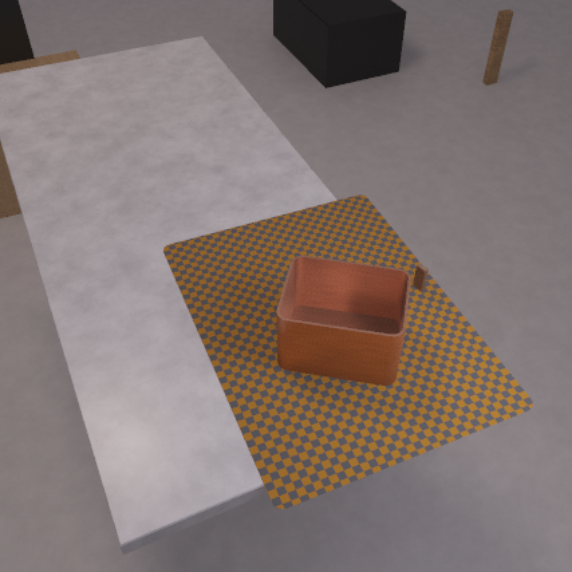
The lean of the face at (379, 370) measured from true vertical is 0°.
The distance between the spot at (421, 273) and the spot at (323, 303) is 18.6 centimeters.
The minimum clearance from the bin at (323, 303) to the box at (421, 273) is 8.7 centimeters.
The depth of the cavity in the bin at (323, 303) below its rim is 11.7 centimeters.
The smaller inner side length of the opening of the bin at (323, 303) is 14.0 centimeters.
